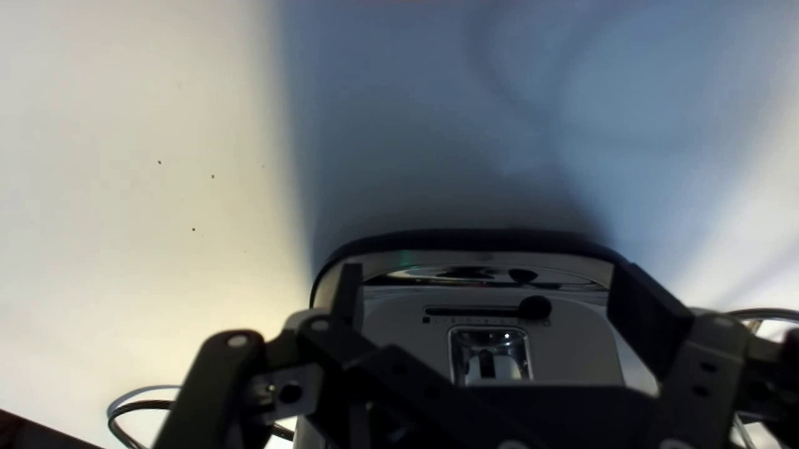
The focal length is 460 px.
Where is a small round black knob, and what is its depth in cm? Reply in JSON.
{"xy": [534, 307], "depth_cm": 19.7}
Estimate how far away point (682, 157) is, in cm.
20.6
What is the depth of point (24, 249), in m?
0.266
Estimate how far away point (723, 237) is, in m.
0.234
